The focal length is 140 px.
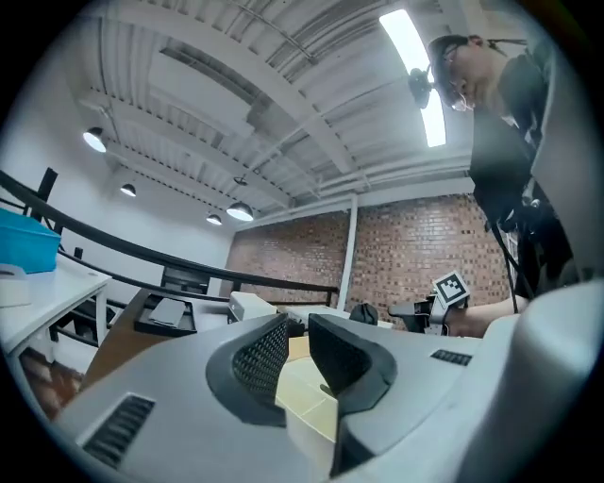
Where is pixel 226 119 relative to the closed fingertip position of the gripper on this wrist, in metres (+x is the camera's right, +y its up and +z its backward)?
(-0.991, 1.602, -1.270)

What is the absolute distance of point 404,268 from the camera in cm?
157.7

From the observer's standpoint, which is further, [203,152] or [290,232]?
[290,232]

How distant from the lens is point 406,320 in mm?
272

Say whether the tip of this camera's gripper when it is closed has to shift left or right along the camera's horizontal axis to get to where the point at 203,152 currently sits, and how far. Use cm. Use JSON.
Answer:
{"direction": "left", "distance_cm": 188.8}

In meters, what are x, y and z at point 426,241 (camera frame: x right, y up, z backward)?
(1.573, -0.022, -1.482)

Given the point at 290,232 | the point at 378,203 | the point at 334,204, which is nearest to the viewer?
the point at 378,203

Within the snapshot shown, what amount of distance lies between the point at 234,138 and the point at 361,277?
10.115ft

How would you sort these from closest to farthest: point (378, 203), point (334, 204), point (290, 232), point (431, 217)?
point (431, 217)
point (378, 203)
point (334, 204)
point (290, 232)

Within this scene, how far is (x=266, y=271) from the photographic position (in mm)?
3537

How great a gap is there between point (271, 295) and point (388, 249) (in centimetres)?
264.0

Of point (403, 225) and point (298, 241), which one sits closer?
point (403, 225)

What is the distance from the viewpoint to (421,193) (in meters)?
1.667

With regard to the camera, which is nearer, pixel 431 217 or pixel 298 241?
pixel 431 217

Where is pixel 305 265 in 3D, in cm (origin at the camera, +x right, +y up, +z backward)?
(5.6, -51.6, -276.4)

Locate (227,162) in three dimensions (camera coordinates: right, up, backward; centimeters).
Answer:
(-151.2, 156.0, -250.1)

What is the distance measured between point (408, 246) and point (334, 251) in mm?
1153

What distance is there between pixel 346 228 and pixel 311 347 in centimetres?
241.5

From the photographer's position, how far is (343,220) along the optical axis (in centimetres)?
248.9

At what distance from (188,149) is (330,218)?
3023mm

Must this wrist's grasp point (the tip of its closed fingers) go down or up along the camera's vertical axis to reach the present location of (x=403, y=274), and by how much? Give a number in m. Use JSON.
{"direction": "down", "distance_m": 0.400}

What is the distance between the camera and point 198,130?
185.1 centimetres

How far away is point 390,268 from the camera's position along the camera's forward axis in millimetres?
1700

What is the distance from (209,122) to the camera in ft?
4.749

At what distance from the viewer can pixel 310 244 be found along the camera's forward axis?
2819 millimetres

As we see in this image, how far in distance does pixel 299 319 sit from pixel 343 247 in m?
1.508

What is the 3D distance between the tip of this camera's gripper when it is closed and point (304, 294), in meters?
2.645
